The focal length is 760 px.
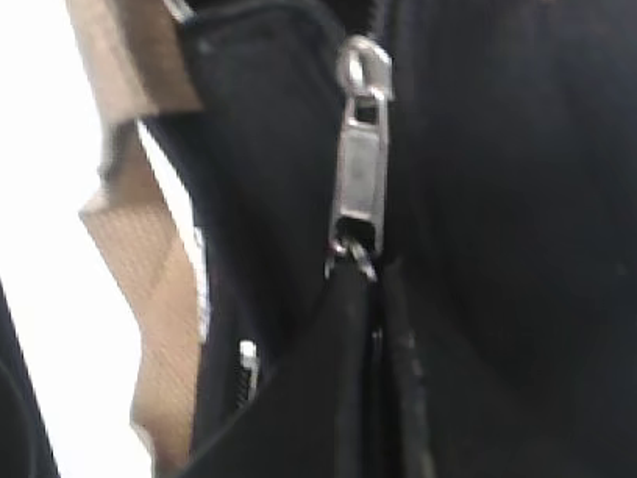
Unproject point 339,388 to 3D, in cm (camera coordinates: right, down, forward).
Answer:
(0.2, 1.6, 8.5)

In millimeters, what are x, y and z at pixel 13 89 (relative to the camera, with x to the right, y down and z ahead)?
(-131, -65, 343)

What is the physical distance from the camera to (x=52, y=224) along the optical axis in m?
0.337

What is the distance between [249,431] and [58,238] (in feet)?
0.913

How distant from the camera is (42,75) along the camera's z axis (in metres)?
0.343

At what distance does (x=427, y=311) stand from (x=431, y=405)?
0.022 m

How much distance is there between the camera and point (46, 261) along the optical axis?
1.102 ft

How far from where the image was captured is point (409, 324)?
0.322ft

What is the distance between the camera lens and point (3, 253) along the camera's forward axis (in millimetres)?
337

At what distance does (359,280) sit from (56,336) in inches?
9.90

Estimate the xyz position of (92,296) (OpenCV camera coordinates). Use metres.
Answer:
(-0.093, 0.023, 0.334)

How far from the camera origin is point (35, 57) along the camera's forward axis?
34.3 centimetres

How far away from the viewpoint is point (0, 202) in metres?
0.339

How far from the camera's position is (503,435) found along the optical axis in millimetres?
75

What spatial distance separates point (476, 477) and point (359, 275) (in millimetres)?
47

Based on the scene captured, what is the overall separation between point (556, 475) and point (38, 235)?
0.994ft

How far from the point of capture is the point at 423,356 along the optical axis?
0.297 ft
